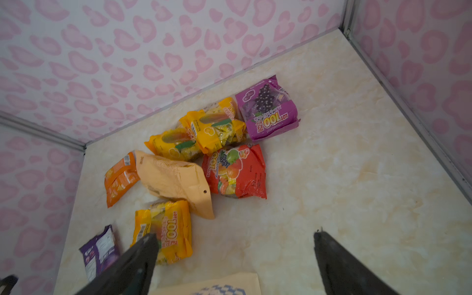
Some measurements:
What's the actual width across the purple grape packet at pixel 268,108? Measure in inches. Somewhere near 4.9 in.
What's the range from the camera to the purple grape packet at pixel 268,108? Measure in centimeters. 42.4 cm, roughly.
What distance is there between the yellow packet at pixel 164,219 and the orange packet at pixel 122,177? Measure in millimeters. I'd say 259 mm.
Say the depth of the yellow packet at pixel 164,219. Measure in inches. Somewhere near 16.9 in.
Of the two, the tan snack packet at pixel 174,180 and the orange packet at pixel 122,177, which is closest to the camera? The tan snack packet is the nearer one.
